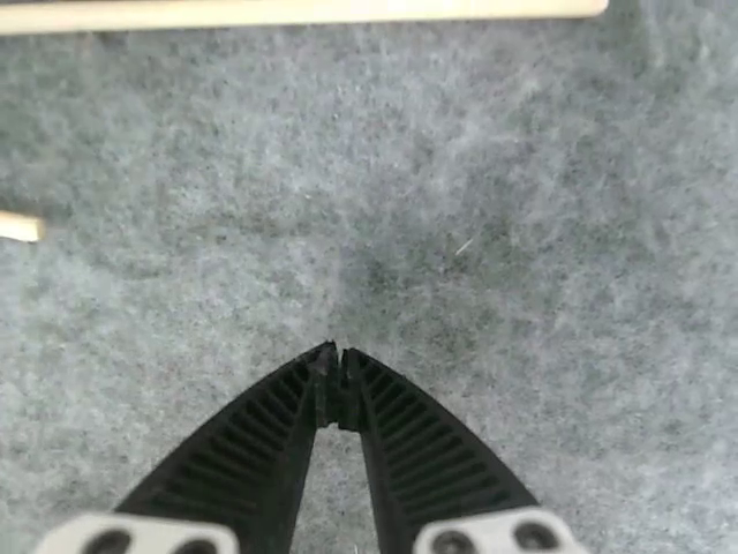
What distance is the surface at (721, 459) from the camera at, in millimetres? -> The surface at (721, 459) sits about 151 mm away.
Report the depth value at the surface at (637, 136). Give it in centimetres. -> Depth: 12.5 cm.
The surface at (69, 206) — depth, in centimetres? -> Around 11.9 cm.
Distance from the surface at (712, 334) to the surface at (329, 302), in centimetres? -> 10.3 cm
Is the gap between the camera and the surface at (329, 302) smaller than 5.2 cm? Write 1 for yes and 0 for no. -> 0
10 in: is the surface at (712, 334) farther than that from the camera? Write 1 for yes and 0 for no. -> 0
